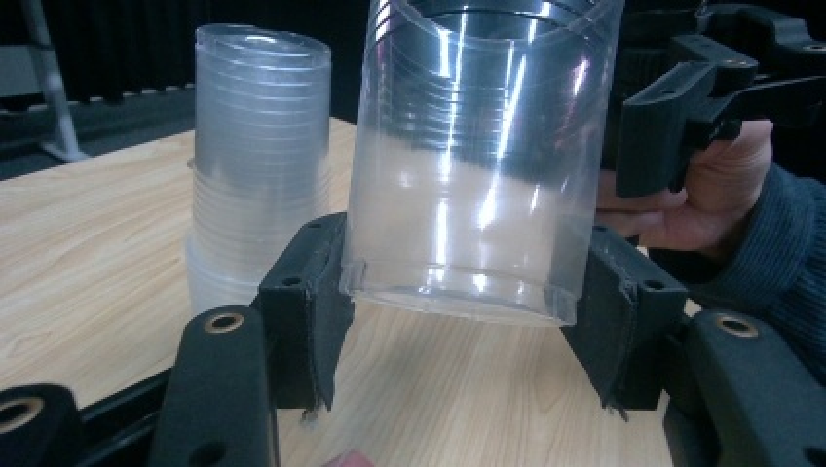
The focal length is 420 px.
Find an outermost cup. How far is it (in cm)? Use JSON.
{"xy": [486, 84], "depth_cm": 7.8}
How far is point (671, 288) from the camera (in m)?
0.07
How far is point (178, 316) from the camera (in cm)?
27.5
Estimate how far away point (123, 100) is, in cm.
208.1
